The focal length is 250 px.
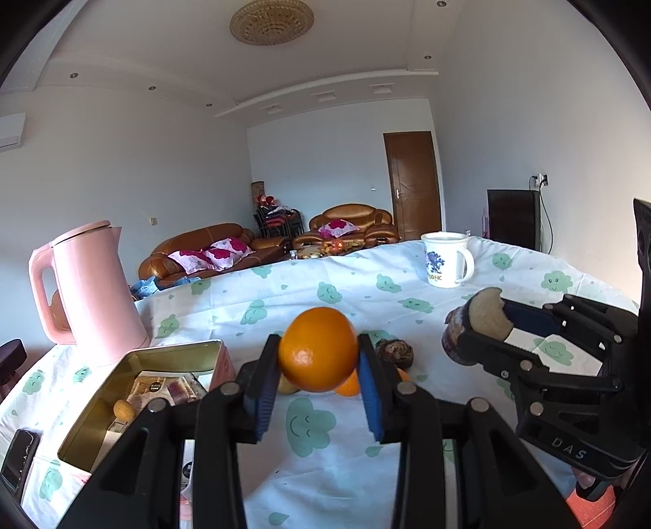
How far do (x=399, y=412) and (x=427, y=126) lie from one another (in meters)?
4.843

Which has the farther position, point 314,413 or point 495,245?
point 495,245

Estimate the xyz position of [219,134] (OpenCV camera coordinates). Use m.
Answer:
(-1.692, -2.469, 3.516)

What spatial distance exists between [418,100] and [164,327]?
495.7 centimetres

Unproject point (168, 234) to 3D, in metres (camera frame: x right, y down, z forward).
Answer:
(-1.860, -0.547, 2.648)

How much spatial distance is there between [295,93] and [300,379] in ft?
13.942

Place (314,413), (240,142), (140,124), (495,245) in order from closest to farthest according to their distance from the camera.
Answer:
(314,413) → (495,245) → (140,124) → (240,142)

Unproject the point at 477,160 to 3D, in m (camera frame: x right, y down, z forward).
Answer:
(1.950, -1.446, 2.333)

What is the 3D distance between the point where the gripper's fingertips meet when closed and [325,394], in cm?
12.6

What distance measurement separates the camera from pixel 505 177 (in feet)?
6.015

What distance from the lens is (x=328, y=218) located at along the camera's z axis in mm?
4009

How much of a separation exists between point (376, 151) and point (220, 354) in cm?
449.7

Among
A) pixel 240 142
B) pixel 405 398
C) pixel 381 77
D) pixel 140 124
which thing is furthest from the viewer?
pixel 240 142

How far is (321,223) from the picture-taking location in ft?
13.206

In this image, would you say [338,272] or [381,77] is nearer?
[338,272]

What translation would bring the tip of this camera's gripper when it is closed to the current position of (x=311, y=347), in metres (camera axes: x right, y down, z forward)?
(-0.003, -0.007, -0.034)

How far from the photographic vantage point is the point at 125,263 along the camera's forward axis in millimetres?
2043

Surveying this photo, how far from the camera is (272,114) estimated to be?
3.862 meters

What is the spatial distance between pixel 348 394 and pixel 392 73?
4089 millimetres

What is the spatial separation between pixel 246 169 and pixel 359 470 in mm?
4978

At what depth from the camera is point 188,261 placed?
2262 millimetres

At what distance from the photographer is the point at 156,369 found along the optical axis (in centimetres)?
26.6

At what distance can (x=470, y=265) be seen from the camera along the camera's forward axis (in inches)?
15.18

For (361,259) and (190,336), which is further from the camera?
(361,259)

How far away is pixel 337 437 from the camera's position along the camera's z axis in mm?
175

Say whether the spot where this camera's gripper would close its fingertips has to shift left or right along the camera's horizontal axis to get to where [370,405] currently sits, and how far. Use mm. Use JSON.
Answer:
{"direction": "right", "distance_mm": 19}

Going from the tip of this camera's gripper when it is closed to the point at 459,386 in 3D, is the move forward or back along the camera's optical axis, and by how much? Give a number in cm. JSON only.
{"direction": "forward", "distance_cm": 6.9}
